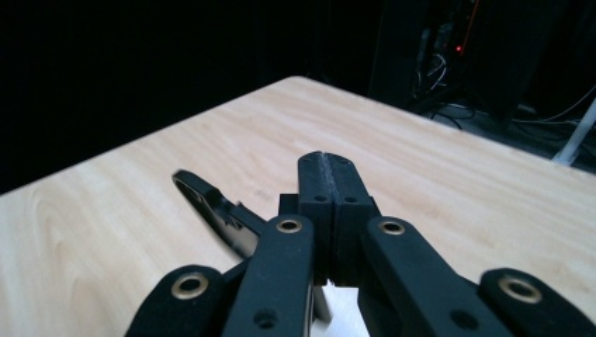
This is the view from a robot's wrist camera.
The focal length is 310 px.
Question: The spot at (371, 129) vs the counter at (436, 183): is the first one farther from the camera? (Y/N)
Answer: Y

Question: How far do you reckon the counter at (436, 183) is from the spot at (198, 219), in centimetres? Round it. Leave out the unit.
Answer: 27

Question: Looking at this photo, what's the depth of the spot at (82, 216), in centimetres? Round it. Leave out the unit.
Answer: 34

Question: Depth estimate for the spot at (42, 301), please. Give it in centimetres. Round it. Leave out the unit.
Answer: 26

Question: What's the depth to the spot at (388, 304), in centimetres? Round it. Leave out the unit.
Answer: 6

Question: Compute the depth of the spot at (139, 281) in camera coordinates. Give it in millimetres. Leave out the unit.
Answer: 273

